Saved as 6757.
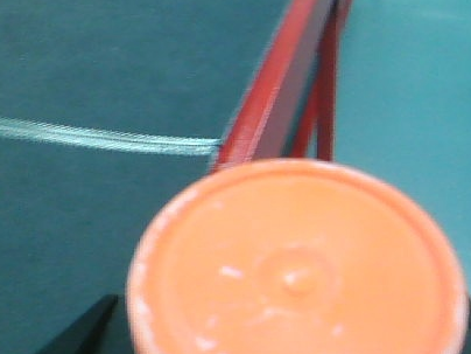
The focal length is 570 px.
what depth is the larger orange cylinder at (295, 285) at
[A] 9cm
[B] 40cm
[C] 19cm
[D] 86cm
A
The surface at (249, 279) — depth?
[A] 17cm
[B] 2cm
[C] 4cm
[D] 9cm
D
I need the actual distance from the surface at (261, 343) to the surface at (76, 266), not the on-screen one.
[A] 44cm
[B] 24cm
A
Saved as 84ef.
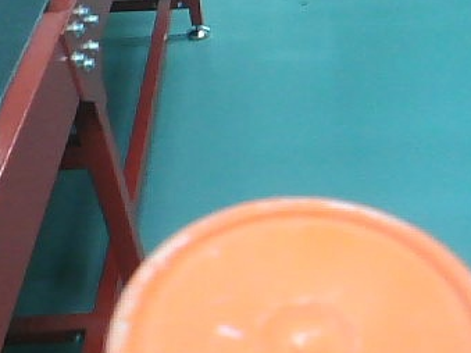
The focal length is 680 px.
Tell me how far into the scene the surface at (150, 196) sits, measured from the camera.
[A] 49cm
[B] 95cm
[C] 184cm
C
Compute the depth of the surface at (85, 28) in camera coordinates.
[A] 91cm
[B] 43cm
A
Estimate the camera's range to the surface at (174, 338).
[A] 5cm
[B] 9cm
B
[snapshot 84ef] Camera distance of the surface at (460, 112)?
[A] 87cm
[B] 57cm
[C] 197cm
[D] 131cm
C
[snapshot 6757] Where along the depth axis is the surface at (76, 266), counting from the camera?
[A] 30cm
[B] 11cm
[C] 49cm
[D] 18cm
C
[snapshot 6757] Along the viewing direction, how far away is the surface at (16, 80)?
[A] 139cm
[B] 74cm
B
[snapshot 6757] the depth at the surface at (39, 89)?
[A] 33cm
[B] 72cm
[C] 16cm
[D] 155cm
B
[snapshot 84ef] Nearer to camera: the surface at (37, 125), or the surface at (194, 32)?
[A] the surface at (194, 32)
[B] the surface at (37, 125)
B
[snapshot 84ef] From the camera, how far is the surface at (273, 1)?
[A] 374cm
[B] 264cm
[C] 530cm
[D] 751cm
B
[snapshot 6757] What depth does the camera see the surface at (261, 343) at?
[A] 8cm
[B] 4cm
A
